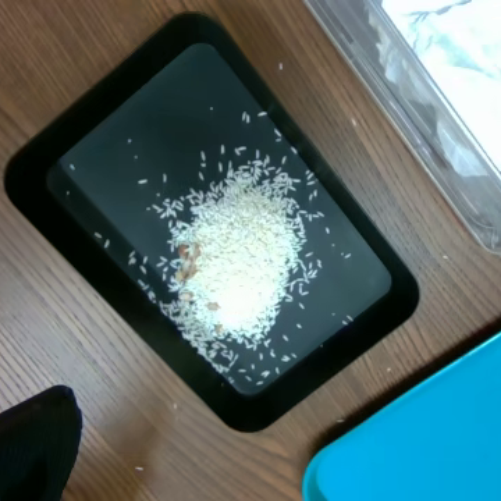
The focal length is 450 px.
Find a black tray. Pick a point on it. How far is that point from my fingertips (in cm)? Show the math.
Where the fingertips would meet: at (295, 412), depth: about 9.5 cm
Black tray: at (134, 132), depth: about 34.3 cm
Ahead = object depth - fingertip depth = 34.3 - 9.5 = 24.8 cm
Right of the fingertips: about -12.5 cm
Down from the fingertips: about -12.5 cm
Straight-line distance = sqrt(ahead^2 + right^2 + down^2) = sqrt(24.8^2 + (-12.5)^2 + (-12.5)^2) = 30.5 cm
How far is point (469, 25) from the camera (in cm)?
32.0
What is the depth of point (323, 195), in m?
0.364
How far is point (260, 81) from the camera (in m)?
0.342
